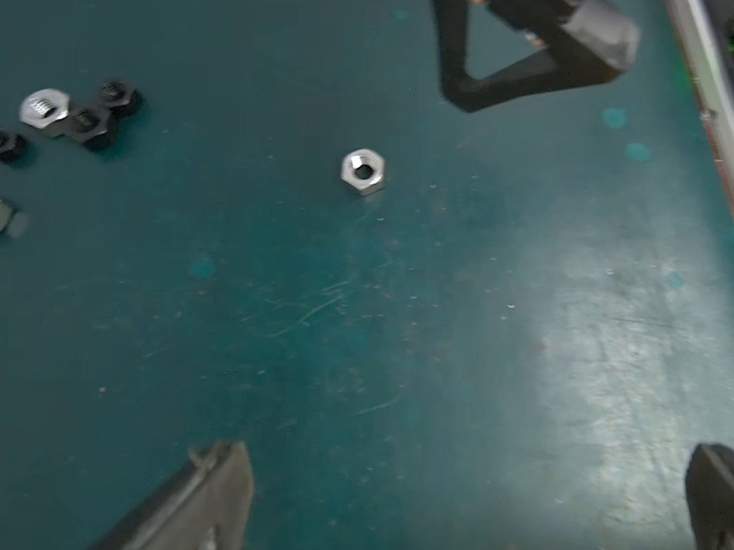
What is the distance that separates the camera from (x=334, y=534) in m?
0.251

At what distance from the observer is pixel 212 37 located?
0.326m

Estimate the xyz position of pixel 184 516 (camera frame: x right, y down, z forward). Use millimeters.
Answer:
(-27, 35, 88)

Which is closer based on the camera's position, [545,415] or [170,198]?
[545,415]

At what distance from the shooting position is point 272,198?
0.295m

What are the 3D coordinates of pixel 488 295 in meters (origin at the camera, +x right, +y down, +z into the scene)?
(0.071, 0.011, 0.269)

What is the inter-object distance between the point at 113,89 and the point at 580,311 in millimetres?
309

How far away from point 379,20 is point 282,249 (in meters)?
0.167

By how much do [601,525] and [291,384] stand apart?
17.4cm

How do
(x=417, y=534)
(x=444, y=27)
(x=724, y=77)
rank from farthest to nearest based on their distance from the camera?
1. (x=724, y=77)
2. (x=417, y=534)
3. (x=444, y=27)

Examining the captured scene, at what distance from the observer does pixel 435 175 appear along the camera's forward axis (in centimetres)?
28.9

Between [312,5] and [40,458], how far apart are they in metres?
0.285

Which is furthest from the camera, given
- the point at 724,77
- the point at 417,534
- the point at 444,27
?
the point at 724,77

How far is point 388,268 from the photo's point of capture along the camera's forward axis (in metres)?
0.278

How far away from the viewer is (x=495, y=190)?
11.15 inches

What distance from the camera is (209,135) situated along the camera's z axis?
1.012ft

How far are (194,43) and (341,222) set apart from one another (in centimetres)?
15.6

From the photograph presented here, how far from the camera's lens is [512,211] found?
10.98 inches

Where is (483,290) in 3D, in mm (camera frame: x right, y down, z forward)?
(69, 8, 270)

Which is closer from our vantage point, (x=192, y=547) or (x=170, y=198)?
(x=192, y=547)

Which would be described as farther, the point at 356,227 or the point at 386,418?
the point at 356,227

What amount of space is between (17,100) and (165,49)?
8.6 cm

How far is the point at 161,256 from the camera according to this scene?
29.2cm
